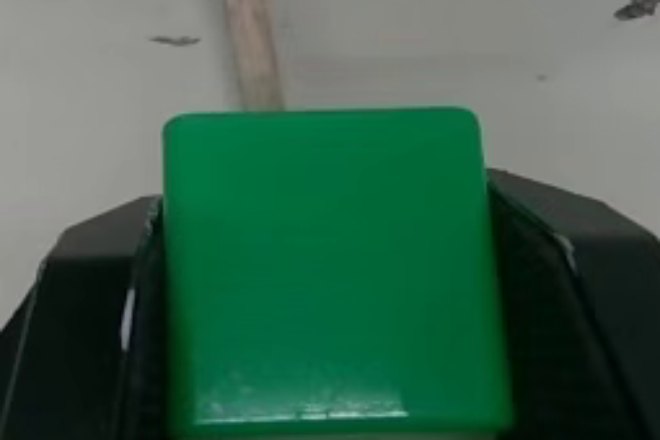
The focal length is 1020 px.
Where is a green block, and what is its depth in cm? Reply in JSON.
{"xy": [332, 270], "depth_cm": 8.2}
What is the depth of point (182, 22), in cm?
12.1
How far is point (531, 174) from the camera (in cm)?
11.1
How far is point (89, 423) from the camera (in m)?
0.06
